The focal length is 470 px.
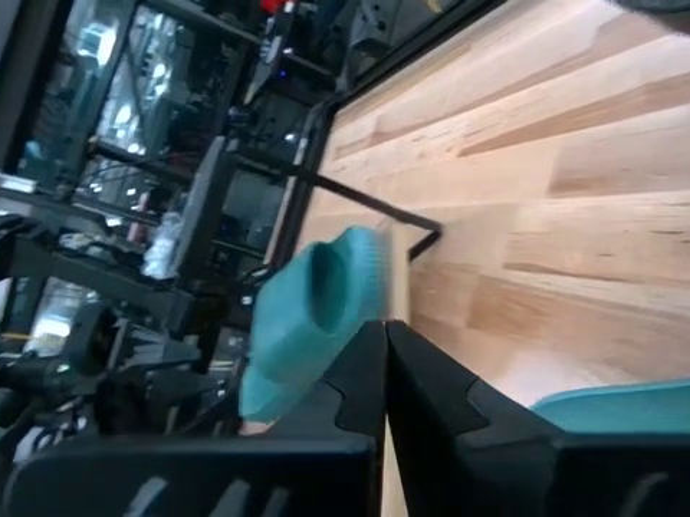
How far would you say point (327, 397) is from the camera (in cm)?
6.7

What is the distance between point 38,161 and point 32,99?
0.431 m

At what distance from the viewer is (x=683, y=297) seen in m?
0.200

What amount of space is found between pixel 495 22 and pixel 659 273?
29.0 cm

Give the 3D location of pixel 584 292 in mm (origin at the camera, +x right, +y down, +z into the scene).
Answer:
(126, 18, 245)

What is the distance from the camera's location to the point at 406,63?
568mm

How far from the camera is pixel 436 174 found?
423 mm

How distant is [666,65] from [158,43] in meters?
3.921

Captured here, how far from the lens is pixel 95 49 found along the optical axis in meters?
3.357

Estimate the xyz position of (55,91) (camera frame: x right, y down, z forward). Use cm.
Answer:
(-208.1, -120.2, 330.0)

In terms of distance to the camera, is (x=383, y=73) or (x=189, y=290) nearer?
(x=383, y=73)

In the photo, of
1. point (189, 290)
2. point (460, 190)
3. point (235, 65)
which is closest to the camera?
point (460, 190)

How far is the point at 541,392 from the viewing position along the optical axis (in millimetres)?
251

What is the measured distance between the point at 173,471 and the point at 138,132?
12.880 ft

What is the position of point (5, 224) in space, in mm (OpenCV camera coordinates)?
(-481, -48, 649)

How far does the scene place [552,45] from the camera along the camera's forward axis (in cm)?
32.4

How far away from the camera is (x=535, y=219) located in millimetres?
292

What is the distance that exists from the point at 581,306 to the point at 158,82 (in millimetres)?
3865

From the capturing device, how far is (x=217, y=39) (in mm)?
3619

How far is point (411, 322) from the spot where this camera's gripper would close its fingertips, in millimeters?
282

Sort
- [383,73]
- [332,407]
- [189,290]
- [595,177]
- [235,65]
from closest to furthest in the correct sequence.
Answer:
[332,407], [595,177], [383,73], [189,290], [235,65]

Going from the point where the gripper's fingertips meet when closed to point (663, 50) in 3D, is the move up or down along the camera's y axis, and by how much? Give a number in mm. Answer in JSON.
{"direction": "up", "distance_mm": 127}

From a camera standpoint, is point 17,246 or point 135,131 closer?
point 17,246

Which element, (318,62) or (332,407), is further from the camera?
(318,62)

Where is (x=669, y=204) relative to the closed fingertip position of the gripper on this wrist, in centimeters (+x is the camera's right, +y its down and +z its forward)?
(14.2, -4.4, 10.8)

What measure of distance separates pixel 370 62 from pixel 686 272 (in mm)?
541

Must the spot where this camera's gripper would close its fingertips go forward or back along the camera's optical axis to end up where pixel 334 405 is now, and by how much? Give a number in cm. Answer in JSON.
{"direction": "back", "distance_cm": 4.4}
